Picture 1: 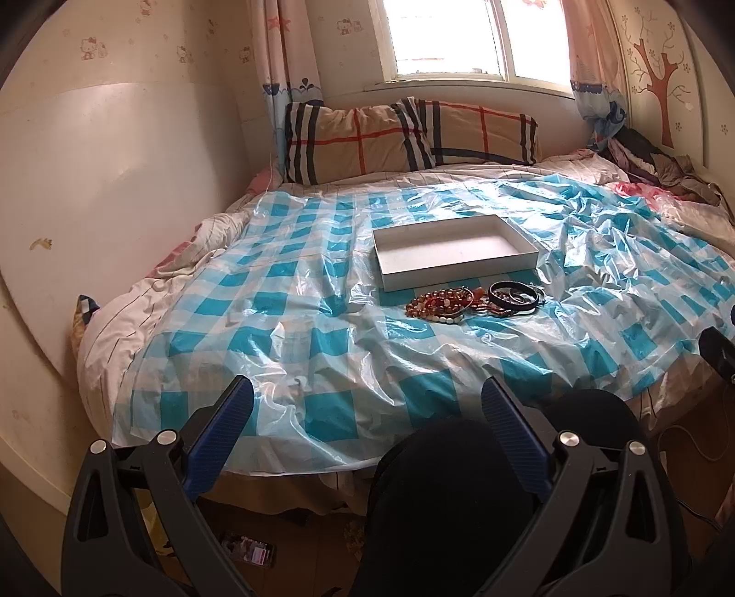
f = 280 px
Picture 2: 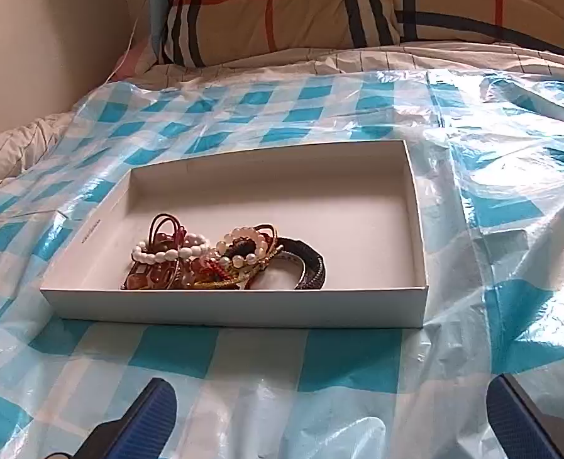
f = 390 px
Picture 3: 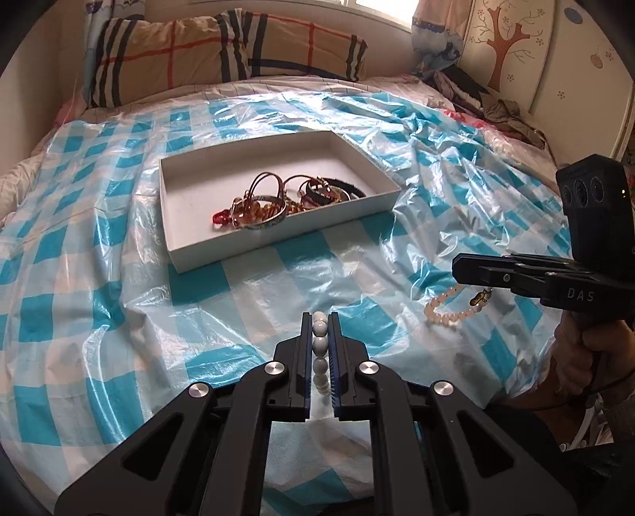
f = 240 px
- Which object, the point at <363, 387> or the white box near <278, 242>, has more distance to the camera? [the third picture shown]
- the white box near <278, 242>
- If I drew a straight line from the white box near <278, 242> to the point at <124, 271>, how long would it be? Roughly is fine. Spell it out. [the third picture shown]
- one hundred sixty-six millimetres
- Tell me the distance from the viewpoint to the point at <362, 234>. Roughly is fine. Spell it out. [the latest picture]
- two hundred eighty-seven millimetres
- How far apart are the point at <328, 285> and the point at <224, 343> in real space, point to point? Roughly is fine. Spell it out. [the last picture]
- one hundred seven millimetres
